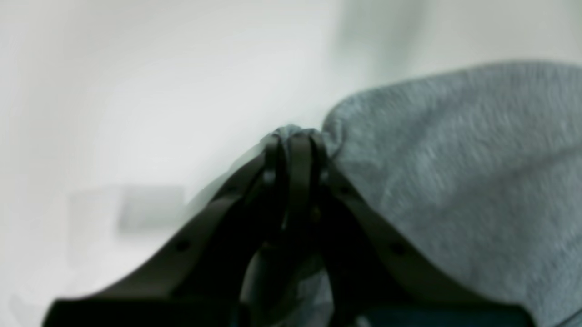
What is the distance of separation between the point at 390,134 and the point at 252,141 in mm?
75

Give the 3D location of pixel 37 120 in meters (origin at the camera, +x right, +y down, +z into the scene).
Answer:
(-0.126, -0.022, 0.118)

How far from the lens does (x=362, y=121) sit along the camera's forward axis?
0.13 m

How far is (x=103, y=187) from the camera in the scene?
12.5 cm

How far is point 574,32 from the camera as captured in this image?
0.568 ft

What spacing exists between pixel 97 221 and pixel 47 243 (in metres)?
0.03

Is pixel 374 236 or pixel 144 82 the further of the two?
pixel 144 82

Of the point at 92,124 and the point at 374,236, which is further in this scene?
the point at 92,124

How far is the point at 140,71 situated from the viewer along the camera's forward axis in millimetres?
125

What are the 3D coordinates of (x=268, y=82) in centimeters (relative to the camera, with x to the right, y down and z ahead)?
(-1.5, -4.6, 13.7)

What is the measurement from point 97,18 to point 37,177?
0.08 metres

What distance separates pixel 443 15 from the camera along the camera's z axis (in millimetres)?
152

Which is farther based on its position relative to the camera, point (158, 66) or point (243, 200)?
point (158, 66)

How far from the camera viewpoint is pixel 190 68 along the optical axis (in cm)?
13.0

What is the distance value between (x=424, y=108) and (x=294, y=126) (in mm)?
73

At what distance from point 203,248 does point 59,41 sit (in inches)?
5.33

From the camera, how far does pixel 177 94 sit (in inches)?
5.08

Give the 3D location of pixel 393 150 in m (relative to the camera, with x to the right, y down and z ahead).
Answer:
(0.053, -0.008, 0.134)

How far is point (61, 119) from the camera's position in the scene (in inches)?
4.73

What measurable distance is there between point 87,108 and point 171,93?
0.133 feet

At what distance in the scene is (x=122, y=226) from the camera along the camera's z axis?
0.417 ft
